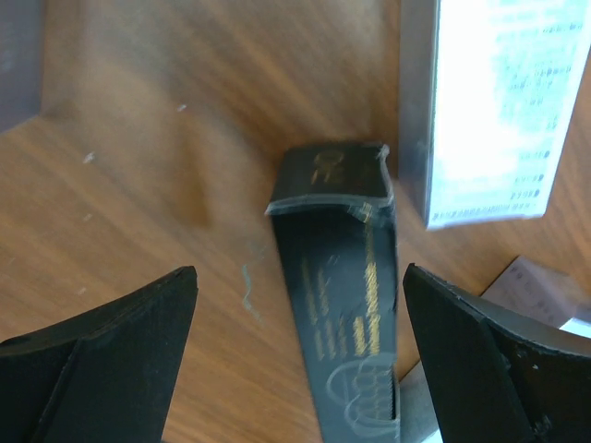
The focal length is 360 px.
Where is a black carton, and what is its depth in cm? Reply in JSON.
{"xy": [345, 305], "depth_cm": 13.6}
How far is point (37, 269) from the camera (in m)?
0.182
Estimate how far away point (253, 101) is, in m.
0.141
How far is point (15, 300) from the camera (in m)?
0.193
